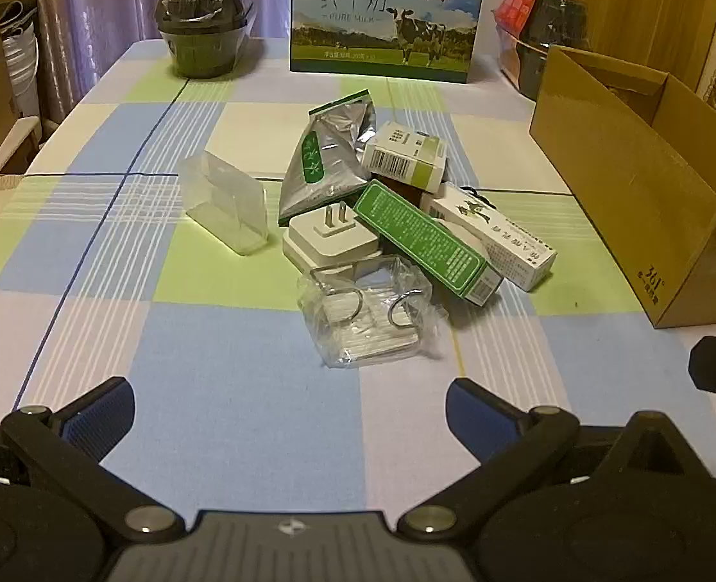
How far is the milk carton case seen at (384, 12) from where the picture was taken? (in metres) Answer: 0.598 metres.
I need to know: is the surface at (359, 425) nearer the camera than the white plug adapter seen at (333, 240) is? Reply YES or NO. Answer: YES
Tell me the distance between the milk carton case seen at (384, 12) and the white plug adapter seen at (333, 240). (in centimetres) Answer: About 43.2 centimetres apart.
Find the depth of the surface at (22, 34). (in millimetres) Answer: Somewhere near 1063 millimetres.
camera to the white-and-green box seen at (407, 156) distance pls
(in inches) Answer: Estimated at 15.9 inches.
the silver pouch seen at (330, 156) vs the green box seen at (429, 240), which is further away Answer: the silver pouch
